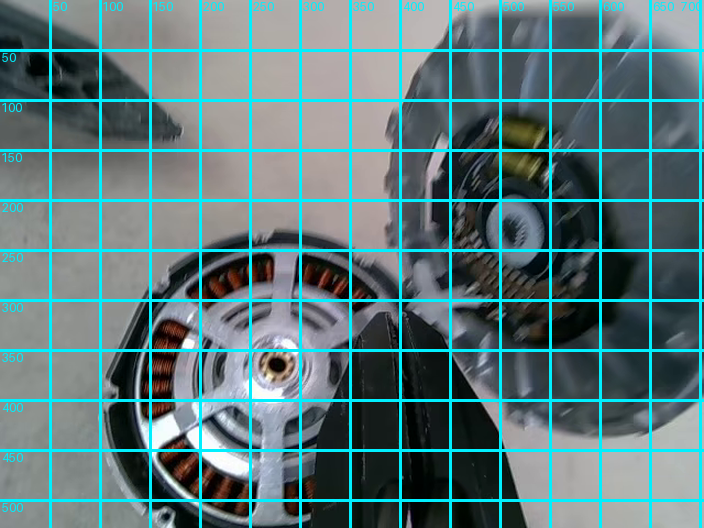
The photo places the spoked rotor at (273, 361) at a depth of 3.9 inches.
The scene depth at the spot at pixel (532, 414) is 3.7 inches.
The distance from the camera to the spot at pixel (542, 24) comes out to 3.1 inches.
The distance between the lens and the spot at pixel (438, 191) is 4.5 inches.
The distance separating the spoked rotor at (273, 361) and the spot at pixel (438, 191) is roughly 2.3 inches.
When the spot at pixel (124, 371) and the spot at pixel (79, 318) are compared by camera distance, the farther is the spot at pixel (79, 318).
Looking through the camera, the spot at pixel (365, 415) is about 2.6 inches away.
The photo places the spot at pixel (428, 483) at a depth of 2.4 inches.
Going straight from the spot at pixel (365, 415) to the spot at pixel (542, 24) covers 3.0 inches.
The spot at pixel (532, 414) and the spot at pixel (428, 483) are 1.7 inches apart.
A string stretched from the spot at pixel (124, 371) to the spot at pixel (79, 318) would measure 1.3 inches.
